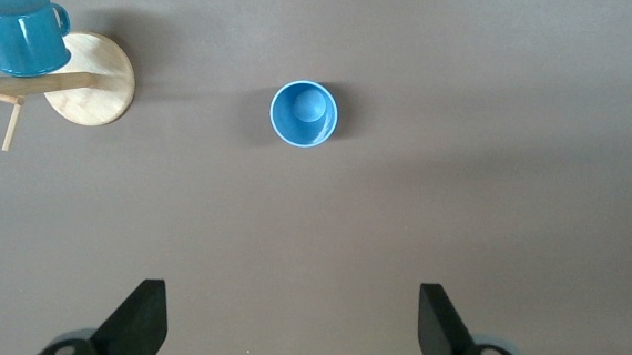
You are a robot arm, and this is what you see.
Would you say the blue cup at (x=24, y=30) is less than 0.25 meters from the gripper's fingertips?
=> no
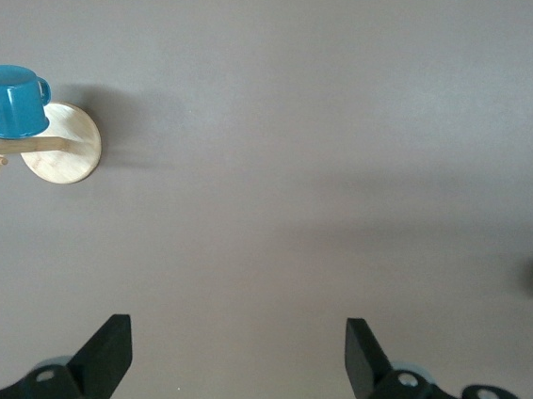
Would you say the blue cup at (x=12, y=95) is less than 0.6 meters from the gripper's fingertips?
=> yes
